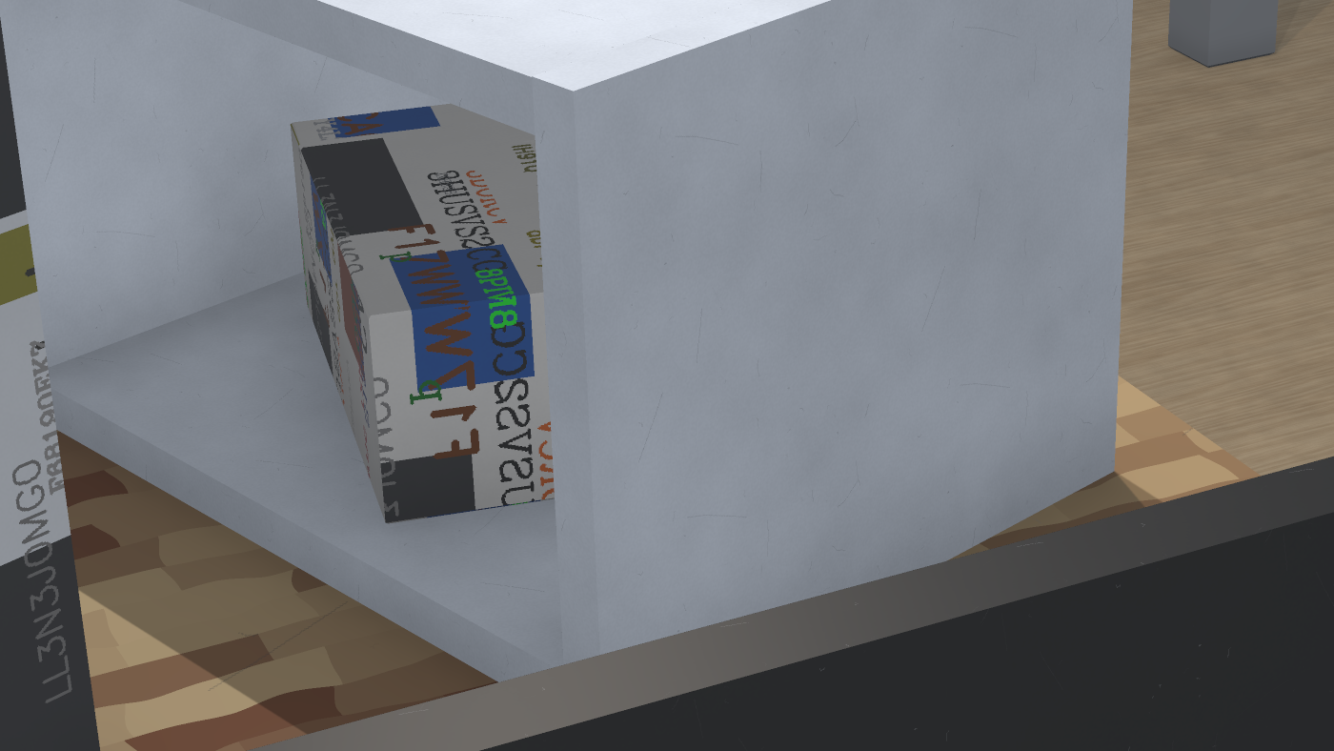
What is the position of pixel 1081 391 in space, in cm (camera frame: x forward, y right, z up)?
(85.4, 11.9, -0.5)

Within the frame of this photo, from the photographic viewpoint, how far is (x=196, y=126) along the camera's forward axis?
943 mm

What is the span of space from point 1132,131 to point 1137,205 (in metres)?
0.21

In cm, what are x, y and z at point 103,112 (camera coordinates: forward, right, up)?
(91.7, -17.4, 8.1)

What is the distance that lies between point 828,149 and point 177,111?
0.897 feet

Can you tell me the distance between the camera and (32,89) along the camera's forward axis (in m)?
0.90

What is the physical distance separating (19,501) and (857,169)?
0.739ft

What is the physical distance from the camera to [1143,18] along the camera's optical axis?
371.8cm

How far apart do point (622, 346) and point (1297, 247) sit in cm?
245.3

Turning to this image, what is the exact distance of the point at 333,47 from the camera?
74.4 centimetres

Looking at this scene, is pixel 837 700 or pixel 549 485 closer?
pixel 837 700

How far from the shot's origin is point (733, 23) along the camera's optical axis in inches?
28.19

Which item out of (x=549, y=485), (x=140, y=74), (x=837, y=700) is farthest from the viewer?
(x=140, y=74)

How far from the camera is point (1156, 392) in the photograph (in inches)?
109.68

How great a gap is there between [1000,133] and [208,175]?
0.935 feet

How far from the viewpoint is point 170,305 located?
3.141ft

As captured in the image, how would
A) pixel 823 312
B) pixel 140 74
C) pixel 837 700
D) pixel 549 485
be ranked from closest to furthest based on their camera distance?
pixel 837 700 < pixel 823 312 < pixel 549 485 < pixel 140 74

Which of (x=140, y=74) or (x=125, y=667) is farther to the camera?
(x=140, y=74)

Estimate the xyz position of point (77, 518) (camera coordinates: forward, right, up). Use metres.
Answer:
(0.872, -0.173, -0.042)

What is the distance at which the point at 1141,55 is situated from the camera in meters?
3.60

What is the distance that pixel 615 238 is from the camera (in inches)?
27.64

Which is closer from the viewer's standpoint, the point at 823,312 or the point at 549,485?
the point at 823,312

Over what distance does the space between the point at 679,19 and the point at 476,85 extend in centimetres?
5.4
